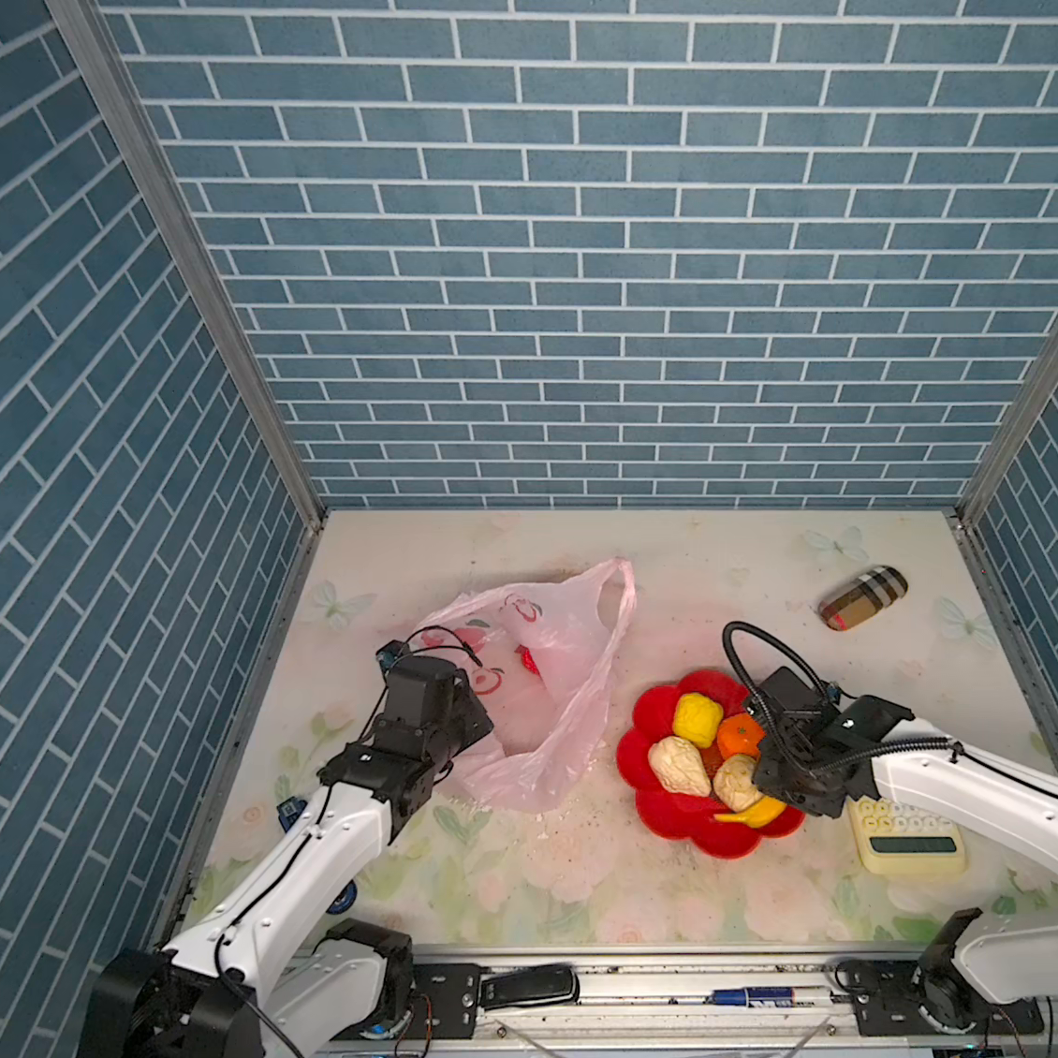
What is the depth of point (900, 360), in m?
1.04
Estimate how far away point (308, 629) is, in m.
1.08
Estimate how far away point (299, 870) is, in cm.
49.7
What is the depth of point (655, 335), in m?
1.01
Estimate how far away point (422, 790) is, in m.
0.63
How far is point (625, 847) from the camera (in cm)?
86.6
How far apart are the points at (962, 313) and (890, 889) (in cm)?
78.3
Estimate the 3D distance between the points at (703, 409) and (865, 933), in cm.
76.0
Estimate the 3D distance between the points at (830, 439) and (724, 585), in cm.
30.5
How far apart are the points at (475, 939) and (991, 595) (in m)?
0.97
